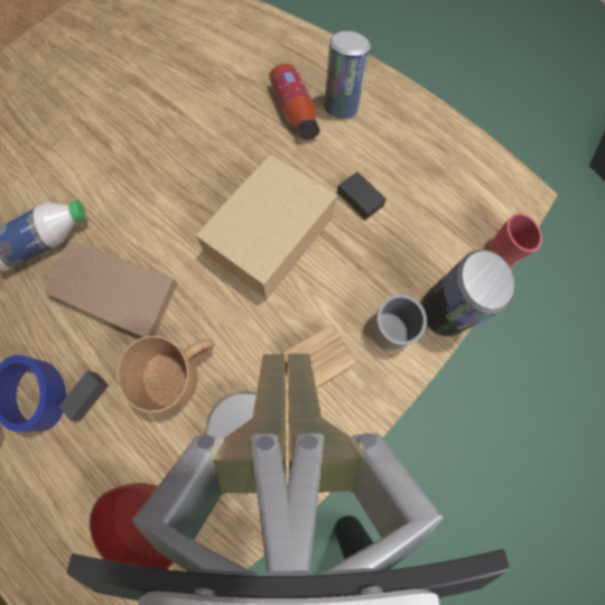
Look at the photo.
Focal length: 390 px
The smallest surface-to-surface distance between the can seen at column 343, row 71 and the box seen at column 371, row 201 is 10.7 centimeters.
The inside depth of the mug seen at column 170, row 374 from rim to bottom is 6.1 centimeters.
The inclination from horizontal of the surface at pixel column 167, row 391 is 0°.
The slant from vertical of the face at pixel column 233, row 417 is 90°.
